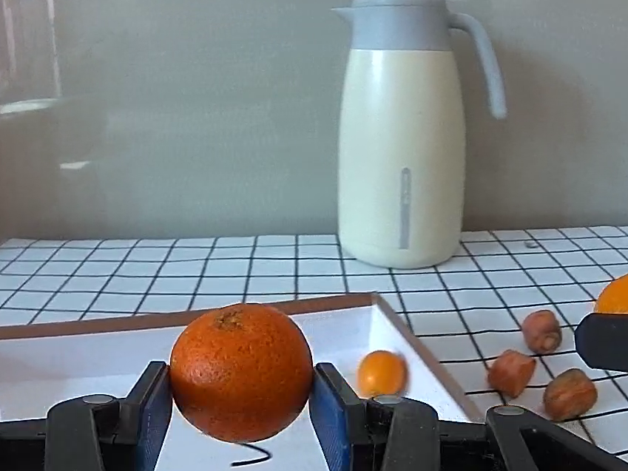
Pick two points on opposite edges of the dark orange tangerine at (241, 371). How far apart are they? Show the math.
Real size ~ 3.6 cm
Edges: (226, 307), (258, 441)
Size in the image = sqrt((258 - 226)**2 + (441 - 307)**2) = 138 px
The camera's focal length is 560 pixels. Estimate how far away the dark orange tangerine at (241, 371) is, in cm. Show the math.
Distance from the camera = focal length * real size / size in the image = 560 * 3.6 / 138 = 14.6 cm
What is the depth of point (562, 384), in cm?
29.9
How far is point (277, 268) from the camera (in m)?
0.56
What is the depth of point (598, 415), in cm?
29.7
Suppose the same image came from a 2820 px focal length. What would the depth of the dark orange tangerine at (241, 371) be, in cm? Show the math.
Distance from the camera = focal length * real size / size in the image = 2820 * 3.6 / 138 = 73.6 cm
